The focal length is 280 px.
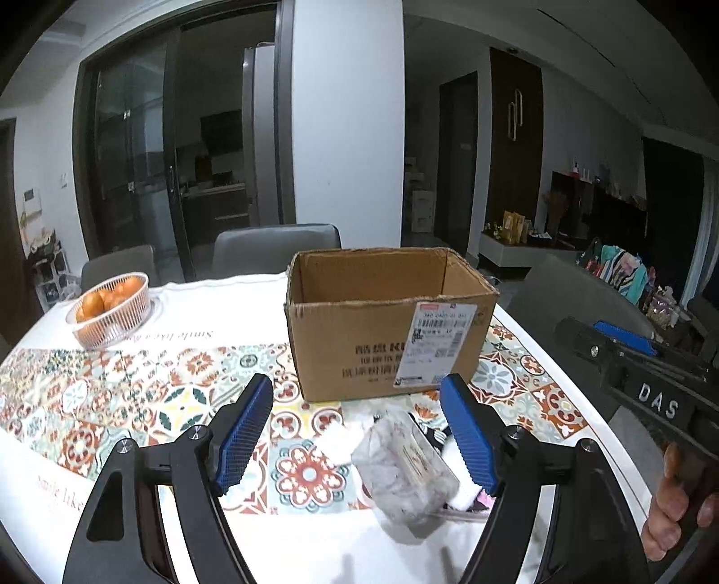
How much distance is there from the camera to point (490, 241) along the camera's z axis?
229.4 cm

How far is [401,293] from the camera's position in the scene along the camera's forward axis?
437 mm

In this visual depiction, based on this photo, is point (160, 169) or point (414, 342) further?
point (160, 169)

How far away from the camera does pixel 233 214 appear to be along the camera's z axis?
10.145ft

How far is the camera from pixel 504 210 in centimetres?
232.6

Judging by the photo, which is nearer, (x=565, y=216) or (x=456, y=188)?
(x=565, y=216)

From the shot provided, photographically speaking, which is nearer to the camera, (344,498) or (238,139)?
(344,498)

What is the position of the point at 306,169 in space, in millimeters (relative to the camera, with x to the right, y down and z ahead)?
(-258, -711, 1308)

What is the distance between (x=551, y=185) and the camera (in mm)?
2101

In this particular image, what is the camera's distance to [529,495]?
0.05 m

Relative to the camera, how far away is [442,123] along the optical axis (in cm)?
286.4

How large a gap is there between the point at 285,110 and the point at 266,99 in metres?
0.21

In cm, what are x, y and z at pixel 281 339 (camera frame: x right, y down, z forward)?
(-12.8, 5.9, 46.4)

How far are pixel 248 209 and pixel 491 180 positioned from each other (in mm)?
2102

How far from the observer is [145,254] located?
67.0 centimetres

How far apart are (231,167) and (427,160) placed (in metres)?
2.65

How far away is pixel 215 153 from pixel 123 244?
2.19 meters
